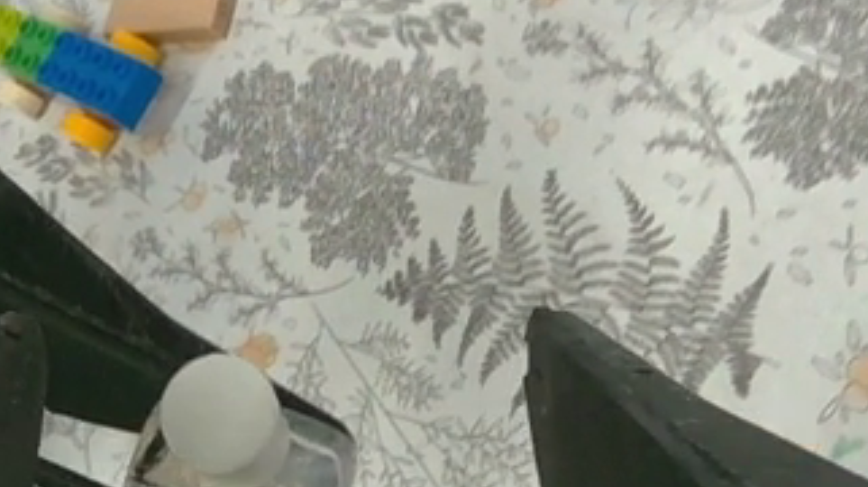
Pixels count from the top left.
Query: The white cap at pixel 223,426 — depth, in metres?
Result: 0.175 m
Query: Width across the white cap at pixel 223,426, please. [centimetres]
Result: 1.8 cm
